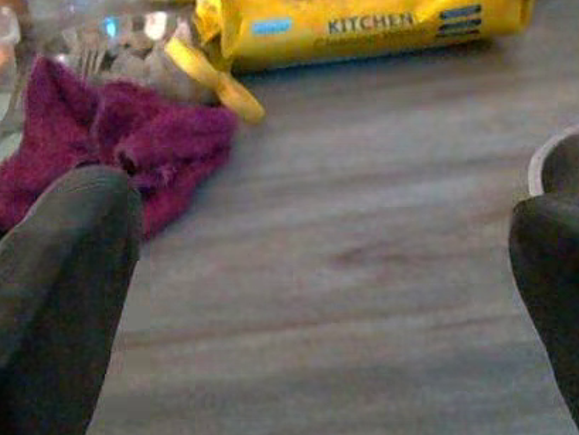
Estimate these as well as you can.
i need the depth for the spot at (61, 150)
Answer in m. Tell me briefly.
The range from the camera to the spot at (61, 150) is 0.284 meters.
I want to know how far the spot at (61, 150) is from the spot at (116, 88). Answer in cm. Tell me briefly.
Going straight from the spot at (61, 150) to the spot at (116, 88) covers 7.7 centimeters.
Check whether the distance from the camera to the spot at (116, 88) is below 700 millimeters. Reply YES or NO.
YES.
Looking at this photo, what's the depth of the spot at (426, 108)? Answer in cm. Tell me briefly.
The estimated depth of the spot at (426, 108) from the camera is 35.3 centimeters.
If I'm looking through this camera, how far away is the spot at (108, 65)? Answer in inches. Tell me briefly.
The range from the camera to the spot at (108, 65) is 16.7 inches.
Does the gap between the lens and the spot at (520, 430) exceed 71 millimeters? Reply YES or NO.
YES.
